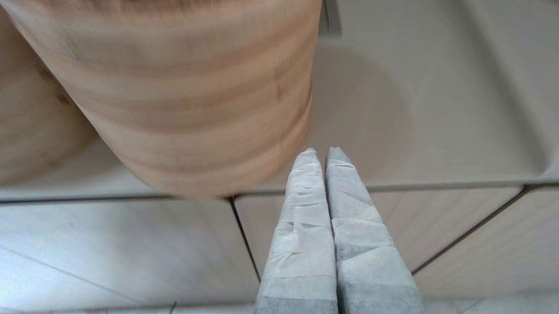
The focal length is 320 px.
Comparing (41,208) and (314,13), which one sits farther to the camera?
(41,208)

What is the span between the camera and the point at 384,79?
1.654ft

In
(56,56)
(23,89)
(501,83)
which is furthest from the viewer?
(501,83)

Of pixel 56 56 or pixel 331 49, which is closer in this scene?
pixel 56 56

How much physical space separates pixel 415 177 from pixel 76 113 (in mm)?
427

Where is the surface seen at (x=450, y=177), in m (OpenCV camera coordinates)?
(0.221, 0.027, 0.404)

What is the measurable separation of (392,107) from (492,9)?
338mm

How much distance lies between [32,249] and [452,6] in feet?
2.717

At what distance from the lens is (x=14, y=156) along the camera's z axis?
36.9 cm

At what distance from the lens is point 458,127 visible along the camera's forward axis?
44.6cm

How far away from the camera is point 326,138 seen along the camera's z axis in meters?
0.446

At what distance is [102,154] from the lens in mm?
430

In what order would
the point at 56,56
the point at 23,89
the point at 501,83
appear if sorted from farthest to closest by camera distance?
the point at 501,83, the point at 23,89, the point at 56,56

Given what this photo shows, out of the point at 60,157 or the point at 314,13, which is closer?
the point at 314,13

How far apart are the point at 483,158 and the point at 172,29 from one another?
0.408 m

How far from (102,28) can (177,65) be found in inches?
1.80

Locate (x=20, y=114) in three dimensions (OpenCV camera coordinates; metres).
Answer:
(-0.268, -0.044, 0.346)

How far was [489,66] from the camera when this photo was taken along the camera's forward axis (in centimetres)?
49.2

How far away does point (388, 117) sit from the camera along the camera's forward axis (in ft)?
1.514

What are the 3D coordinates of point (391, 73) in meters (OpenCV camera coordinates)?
(0.180, -0.134, 0.512)

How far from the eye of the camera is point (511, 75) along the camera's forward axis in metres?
0.461

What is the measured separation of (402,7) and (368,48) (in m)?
0.141

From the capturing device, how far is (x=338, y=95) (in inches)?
19.27
